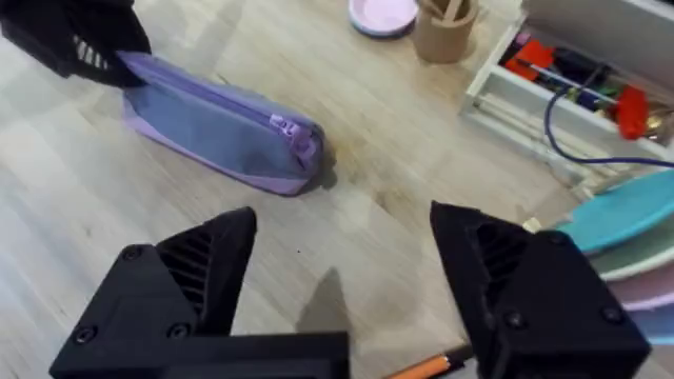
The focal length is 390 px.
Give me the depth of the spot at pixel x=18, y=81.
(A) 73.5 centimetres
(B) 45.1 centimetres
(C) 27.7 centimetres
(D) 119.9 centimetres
(B)
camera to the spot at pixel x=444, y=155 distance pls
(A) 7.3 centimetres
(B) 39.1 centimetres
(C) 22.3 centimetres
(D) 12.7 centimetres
(B)
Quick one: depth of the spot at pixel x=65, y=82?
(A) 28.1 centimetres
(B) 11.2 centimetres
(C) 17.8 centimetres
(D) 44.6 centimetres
(D)
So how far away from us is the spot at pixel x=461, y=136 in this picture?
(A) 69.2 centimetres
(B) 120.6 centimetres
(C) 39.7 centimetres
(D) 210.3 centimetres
(C)
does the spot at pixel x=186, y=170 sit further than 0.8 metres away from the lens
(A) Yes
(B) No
(B)
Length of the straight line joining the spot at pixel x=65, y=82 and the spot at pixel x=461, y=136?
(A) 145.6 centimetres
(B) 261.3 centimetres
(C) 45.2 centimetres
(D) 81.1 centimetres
(C)
